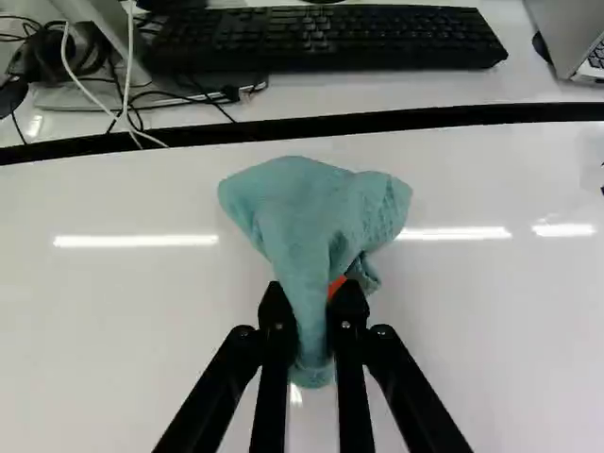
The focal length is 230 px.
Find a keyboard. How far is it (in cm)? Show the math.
Position in the image: (330, 36)
Endpoints: (152, 40), (494, 35)
Span in pixels = sqrt((494 - 152)**2 + (40 - 35)**2) = 342 px
Real span ~ 43.1 cm
Distance from the camera = focal length * real span / span in pixels = 230 * 43.1 / 342 = 29.0 cm
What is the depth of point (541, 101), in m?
0.259
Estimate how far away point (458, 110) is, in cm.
26.7
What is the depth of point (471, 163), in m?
0.242
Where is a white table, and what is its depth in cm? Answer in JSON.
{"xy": [123, 321], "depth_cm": 20.6}
